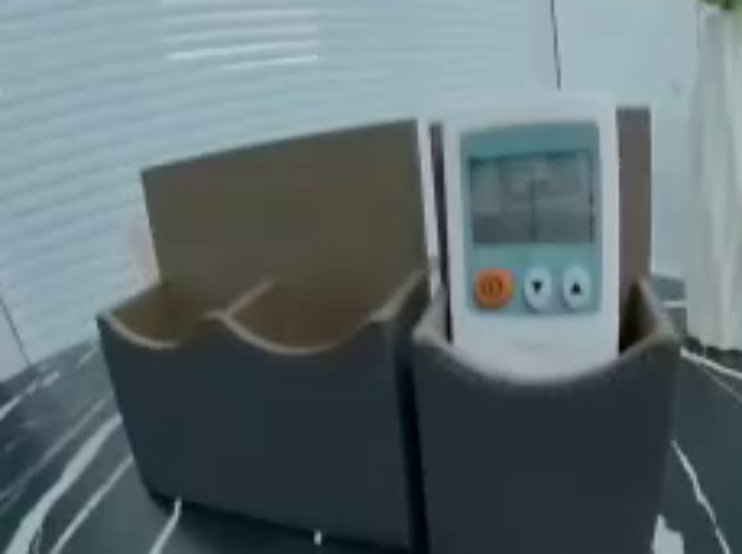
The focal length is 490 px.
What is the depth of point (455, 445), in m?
0.165
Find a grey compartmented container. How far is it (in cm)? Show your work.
Location: (539, 477)
Opposite edges: (418, 435), (670, 428)
Span in pixels = √((670 − 418)² + (435 − 428)²) = 252 px
Actual span ≈ 8.3 cm
Depth = focal length × actual span / span in pixels = 490 × 8.3 / 252 = 16.1 cm
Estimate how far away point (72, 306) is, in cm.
51.7
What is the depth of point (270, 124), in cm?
60.8
